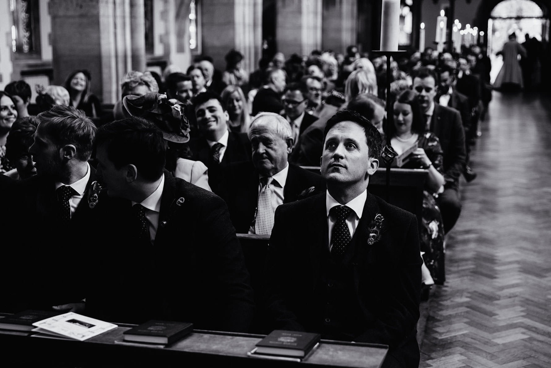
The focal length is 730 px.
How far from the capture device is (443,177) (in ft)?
19.4

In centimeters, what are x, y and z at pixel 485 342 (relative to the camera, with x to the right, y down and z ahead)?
(133, 100, 465)

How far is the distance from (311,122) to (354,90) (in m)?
0.53

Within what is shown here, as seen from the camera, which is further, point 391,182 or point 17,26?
point 17,26

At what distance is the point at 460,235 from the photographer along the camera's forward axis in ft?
24.2

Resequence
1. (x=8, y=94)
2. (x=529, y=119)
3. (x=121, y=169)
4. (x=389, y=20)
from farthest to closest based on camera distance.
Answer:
1. (x=529, y=119)
2. (x=8, y=94)
3. (x=389, y=20)
4. (x=121, y=169)

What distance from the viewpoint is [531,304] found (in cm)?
534

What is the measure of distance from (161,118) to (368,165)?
1.59 meters

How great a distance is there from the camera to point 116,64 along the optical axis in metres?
9.98

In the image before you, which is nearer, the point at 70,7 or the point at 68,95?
the point at 68,95

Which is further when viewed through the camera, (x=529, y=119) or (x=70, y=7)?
(x=529, y=119)

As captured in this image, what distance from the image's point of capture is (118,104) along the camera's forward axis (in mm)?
5293

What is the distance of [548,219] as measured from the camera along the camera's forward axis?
803cm

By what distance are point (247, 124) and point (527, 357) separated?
3493 millimetres

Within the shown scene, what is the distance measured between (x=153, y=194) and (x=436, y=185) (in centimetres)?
284

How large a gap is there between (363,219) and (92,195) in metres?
1.22

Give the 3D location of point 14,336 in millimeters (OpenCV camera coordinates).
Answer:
(-860, 501, 2420)

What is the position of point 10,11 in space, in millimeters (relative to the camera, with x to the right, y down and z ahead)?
(-3669, -2384, 10164)

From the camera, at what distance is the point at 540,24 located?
34781mm

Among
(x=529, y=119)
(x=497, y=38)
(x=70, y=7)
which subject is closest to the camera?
(x=70, y=7)

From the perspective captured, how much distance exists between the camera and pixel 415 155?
204 inches

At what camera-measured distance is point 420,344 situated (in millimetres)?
4594

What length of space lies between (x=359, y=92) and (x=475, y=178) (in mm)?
4230
